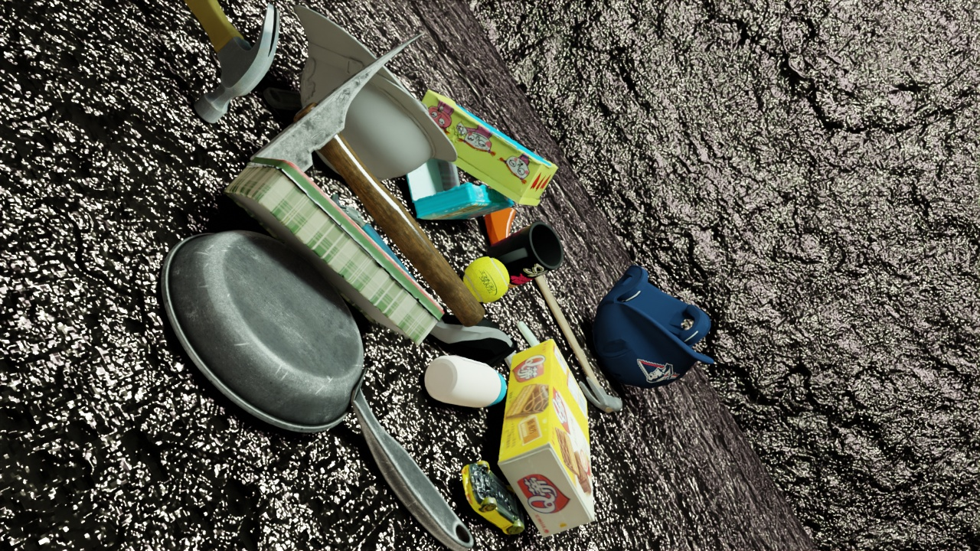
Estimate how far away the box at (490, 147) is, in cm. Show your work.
Endpoints: (422, 103), (549, 182)
Physical size ≈ 23.5 cm
Size in pixels = sqrt((549 - 422)^2 + (182 - 103)^2) = 150 px
Focal length ≈ 700 px
Depth = focal length * physical size / size in pixels = 700 * 23.5 / 150 = 109.7 cm
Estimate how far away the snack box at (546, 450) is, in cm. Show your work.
Endpoints: (537, 343), (551, 535)
Physical size ≈ 22.5 cm
Size in pixels = sqrt((551 - 537)^2 + (535 - 343)^2) = 193 px
Depth = focal length * physical size / size in pixels = 700 * 22.5 / 193 = 81.6 cm
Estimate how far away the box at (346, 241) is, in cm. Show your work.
Endpoints: (245, 167), (432, 329)
Physical size ≈ 22.4 cm
Size in pixels = sqrt((432 - 245)^2 + (329 - 167)^2) = 247 px
Depth = focal length * physical size / size in pixels = 700 * 22.4 / 247 = 63.5 cm
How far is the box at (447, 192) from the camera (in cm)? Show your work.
Endpoints: (413, 201), (513, 201)
Physical size ≈ 15.7 cm
Size in pixels = 513 - 413 = 100 px
Depth = focal length * physical size / size in pixels = 700 * 15.7 / 100 = 109.9 cm
